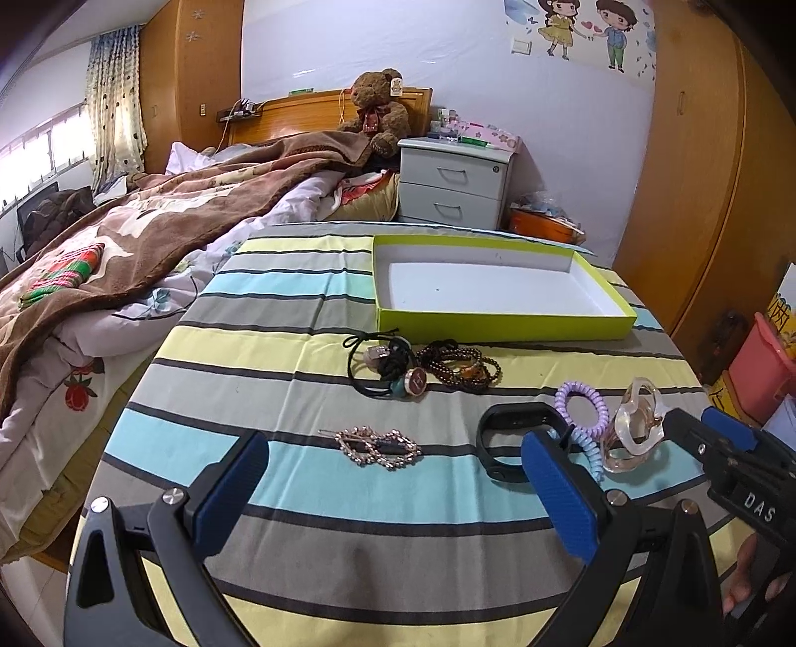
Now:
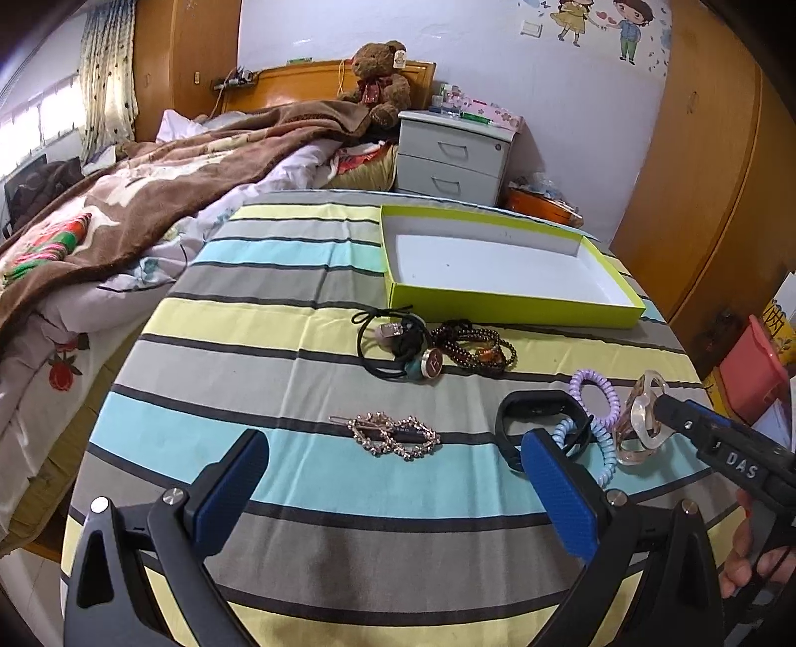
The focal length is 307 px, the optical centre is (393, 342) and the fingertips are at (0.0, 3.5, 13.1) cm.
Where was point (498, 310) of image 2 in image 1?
[485, 329]
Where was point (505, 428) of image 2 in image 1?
[484, 441]
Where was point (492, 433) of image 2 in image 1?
[473, 444]
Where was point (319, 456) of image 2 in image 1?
[309, 466]
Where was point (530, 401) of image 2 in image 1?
[510, 414]
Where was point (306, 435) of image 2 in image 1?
[298, 447]
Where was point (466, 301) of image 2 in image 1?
[454, 322]
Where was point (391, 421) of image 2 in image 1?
[376, 435]
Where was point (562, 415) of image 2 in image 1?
[545, 426]
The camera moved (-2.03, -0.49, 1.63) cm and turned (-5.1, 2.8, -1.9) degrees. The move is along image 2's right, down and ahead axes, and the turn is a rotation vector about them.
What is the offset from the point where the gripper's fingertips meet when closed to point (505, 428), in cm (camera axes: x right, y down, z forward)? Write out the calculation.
In image 1: (484, 441)
Lens distortion: small
Corrected for the turn = (484, 441) rotated by (5.1, -2.8, 1.9) degrees = (463, 413)
Disparity in x = 463 − 505 = -42 px
Pixels from centre = 463 − 393 = 70 px
Depth = (focal length × move right − pixels from centre × move ahead) ÷ disparity = (307 × (-2.03) − 70 × 1.63) ÷ (-42) = (-623.21 − 114.1) ÷ (-42) = -737.31 ÷ (-42) = 17.6 cm
Right of the camera ≈ 6.9 cm
Down from the camera ≈ 5.3 cm
Offset = (right, down, depth) − fingertips = (6.9, 5.3, 17.6) − (0.0, 3.5, 13.1) = (6.9, 1.8, 4.5) cm
Between the fingers? no
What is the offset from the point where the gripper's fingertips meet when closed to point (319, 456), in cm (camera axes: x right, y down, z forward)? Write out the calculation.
In image 1: (309, 466)
Lens distortion: too large to triangulate
Depth ≈ 15.4 cm
Right of the camera ≈ -4.0 cm
Down from the camera ≈ 6.2 cm
Offset = (right, down, depth) − fingertips = (-4.0, 6.2, 15.4) − (0.0, 3.5, 13.1) = (-4.0, 2.7, 2.3) cm
Between the fingers? no
